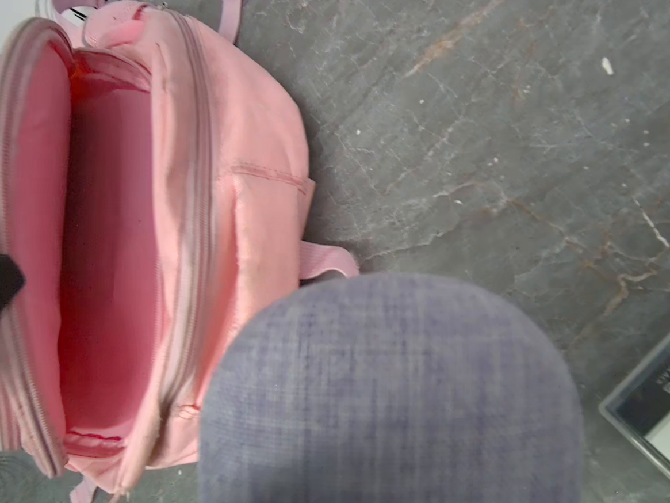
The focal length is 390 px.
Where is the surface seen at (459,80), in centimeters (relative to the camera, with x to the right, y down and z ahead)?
(7.3, -9.2, 22.1)

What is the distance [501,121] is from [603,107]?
0.048 m

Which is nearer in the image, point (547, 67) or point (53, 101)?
point (547, 67)

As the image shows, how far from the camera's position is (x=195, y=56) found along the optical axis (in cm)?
23.7

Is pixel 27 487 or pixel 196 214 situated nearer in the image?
pixel 196 214

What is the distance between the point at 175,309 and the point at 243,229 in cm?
5.0

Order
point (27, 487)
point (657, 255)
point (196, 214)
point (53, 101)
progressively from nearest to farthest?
point (657, 255), point (196, 214), point (53, 101), point (27, 487)

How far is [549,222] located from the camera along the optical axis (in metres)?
0.177

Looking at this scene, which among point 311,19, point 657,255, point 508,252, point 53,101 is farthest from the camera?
point 311,19

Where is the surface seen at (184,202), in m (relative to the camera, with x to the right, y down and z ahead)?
(-0.074, -0.022, 0.210)

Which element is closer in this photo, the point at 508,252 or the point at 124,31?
the point at 508,252

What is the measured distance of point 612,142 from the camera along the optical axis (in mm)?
166

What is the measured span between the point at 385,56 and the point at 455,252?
133 millimetres

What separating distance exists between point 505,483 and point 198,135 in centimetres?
21.4

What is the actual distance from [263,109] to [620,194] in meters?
0.198

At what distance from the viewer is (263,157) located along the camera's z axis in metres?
0.231

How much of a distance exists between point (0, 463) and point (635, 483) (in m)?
0.710

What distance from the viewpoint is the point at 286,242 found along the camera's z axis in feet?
0.742

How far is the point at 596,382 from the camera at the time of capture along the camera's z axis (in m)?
0.154

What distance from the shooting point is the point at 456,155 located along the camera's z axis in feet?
0.704

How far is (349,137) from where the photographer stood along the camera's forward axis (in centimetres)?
26.6

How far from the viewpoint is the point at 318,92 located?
0.291m

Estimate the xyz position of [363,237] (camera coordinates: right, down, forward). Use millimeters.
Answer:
(19, -7, 245)
